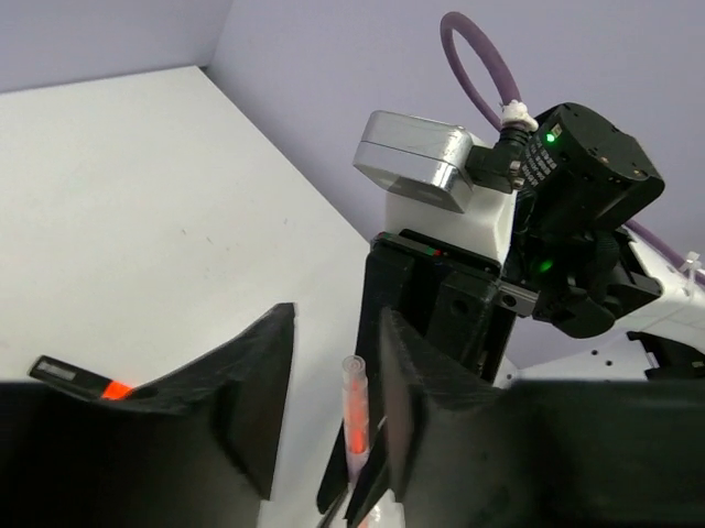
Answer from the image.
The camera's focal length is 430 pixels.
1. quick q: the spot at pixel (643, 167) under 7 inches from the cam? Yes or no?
no
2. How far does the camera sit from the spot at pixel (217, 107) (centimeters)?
Roughly 80.9 centimeters from the viewpoint.
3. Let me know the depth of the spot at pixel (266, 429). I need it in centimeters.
10.7 centimeters.
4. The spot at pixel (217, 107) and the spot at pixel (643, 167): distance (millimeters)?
approx 758 millimeters
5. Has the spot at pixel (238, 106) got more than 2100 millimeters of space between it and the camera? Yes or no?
no
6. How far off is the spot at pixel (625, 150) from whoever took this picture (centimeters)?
Depth: 22.0 centimeters.
